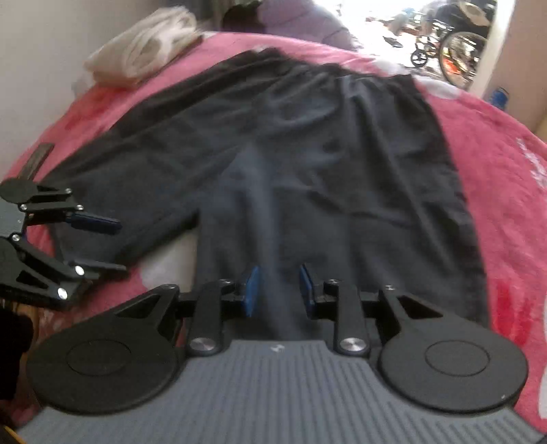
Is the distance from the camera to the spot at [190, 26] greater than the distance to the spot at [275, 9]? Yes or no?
No.
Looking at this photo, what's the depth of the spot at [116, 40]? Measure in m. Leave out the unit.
0.343
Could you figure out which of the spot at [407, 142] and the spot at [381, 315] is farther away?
spot at [407, 142]
